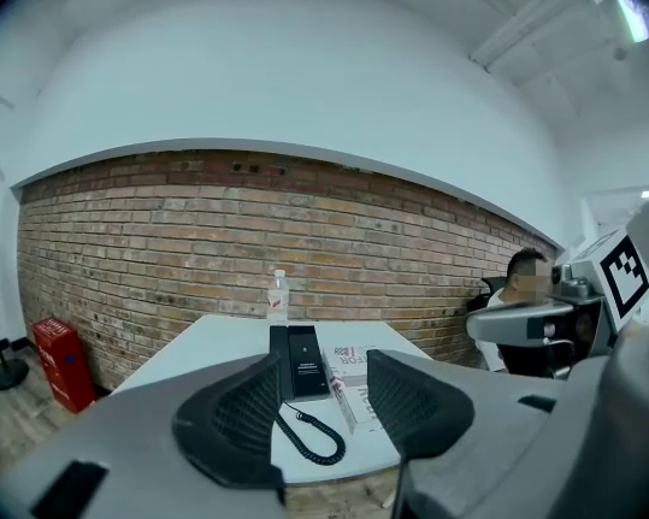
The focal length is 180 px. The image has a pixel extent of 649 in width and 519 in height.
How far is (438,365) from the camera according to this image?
0.062 meters

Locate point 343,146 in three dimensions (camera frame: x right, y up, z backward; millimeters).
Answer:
(72, 426, -621)

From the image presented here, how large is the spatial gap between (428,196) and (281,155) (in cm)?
74.4

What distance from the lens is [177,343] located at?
42.3 centimetres

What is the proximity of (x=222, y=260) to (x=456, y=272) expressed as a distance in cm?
119.8

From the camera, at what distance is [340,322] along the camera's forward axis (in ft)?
2.578

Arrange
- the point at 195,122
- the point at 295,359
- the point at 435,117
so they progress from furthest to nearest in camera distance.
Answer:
the point at 435,117 > the point at 195,122 > the point at 295,359

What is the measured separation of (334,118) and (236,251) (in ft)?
2.147

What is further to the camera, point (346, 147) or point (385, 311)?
point (385, 311)

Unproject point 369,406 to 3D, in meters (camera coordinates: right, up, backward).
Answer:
(0.080, -0.265, -0.268)

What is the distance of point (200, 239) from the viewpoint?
0.673m

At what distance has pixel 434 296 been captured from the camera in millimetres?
878

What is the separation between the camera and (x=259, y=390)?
0.070m

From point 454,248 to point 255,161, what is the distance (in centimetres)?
109.6

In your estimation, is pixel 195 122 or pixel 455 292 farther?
pixel 455 292

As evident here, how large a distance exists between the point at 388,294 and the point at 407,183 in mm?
555

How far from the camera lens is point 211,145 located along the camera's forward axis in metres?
0.583

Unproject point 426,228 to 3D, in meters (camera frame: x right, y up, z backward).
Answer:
(0.522, 0.163, -0.853)

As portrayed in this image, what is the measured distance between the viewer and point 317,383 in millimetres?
328

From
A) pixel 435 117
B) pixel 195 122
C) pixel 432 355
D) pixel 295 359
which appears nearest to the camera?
pixel 295 359

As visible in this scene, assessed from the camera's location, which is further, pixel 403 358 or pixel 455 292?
pixel 455 292

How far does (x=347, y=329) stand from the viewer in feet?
2.345

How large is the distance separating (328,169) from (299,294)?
558 millimetres
